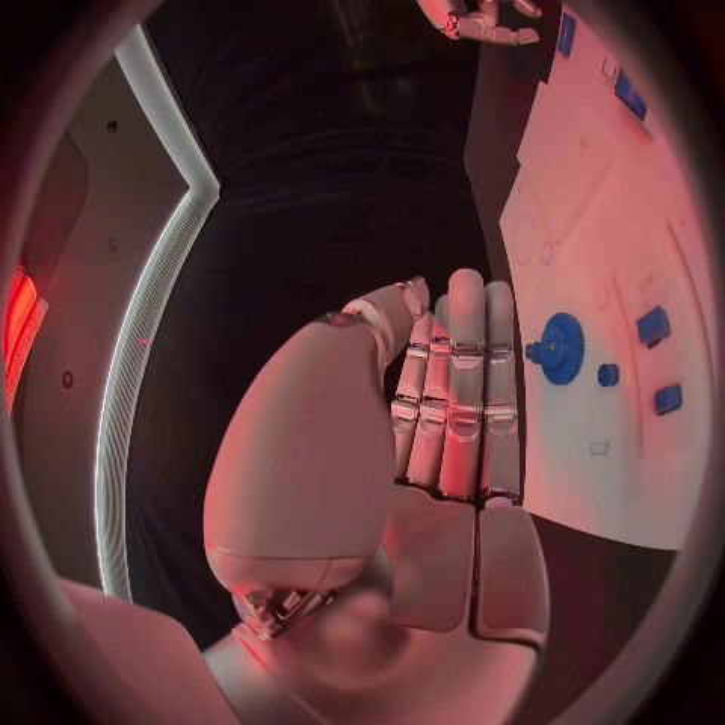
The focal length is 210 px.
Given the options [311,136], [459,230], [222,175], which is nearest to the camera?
[459,230]

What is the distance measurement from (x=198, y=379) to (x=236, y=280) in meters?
0.44

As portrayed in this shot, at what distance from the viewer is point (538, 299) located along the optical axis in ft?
0.65

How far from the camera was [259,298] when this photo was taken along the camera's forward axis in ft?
2.71

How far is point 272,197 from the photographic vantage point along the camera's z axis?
975 mm

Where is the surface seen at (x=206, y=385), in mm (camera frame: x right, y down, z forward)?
(-752, 88, 796)

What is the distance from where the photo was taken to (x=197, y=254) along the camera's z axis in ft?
3.47

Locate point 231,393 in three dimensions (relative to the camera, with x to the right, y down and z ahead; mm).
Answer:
(-564, 104, 756)

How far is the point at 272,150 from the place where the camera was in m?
0.97

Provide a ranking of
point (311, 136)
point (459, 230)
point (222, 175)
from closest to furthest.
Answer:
point (459, 230), point (311, 136), point (222, 175)

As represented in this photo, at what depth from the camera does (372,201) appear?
81.3cm

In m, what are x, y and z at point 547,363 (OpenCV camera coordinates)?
(0.191, 0.000, 0.165)

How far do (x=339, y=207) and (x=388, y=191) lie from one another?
23.7cm

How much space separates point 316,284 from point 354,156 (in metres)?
0.67

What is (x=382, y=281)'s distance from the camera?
0.71 meters

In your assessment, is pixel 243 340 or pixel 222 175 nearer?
pixel 243 340

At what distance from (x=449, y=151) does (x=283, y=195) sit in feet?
2.97

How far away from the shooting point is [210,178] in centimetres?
106.0

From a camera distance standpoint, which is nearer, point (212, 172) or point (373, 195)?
point (373, 195)

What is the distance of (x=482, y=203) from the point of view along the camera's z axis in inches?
14.12

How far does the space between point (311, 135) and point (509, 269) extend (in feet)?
4.08

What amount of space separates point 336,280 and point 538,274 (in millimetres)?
675

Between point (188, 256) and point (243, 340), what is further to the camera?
point (188, 256)
